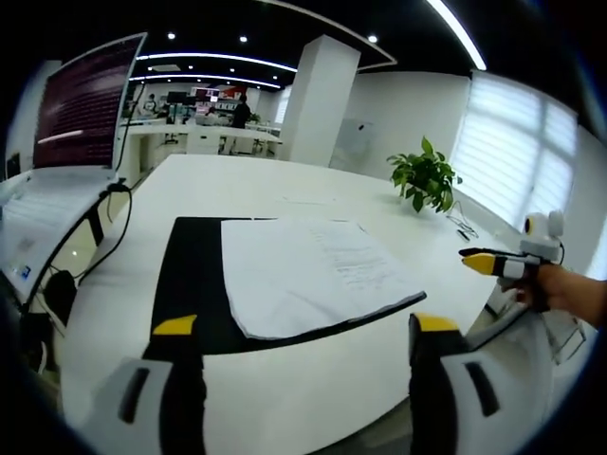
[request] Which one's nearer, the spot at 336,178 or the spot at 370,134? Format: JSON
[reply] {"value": "spot at 336,178"}
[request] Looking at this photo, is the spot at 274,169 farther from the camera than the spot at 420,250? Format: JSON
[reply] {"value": true}
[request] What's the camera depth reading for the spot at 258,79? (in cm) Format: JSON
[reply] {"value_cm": 524.2}
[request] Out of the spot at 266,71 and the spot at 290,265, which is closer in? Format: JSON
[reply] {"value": "spot at 290,265"}
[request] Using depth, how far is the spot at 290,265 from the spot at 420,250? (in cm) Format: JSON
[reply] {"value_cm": 43.3}
